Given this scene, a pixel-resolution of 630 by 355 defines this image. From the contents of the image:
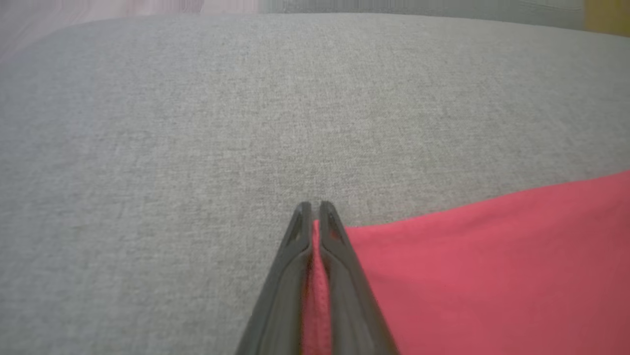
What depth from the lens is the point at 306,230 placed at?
3.33 inches

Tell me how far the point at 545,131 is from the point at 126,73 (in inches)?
9.65

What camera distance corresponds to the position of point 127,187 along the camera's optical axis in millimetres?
103

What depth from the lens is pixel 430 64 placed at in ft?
0.501

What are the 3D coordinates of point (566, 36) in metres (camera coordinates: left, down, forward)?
(-0.217, -0.131, 0.192)

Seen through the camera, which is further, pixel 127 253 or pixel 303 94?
pixel 303 94

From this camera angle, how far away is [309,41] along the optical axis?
164 millimetres

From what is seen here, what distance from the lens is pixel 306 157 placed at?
0.112m

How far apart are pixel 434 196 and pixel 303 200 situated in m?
0.057

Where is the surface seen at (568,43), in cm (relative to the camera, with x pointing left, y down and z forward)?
(-21.0, -12.1, 18.5)

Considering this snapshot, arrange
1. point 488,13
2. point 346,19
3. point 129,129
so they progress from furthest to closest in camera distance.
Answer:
point 488,13 > point 346,19 > point 129,129

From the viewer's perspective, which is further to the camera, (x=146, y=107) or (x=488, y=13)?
(x=488, y=13)

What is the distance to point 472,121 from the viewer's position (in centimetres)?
12.7

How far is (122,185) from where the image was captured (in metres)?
0.103

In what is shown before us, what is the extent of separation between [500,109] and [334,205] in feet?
0.377

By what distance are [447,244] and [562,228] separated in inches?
2.07

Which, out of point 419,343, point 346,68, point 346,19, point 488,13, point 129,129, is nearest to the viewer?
point 419,343

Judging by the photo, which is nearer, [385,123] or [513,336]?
[513,336]

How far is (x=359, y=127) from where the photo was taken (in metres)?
0.122

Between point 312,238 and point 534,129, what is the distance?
13.7cm

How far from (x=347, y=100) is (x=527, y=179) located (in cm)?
9.6

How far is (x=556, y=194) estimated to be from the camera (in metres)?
0.104

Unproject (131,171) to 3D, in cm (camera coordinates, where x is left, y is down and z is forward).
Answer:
(8.3, -0.8, 10.7)
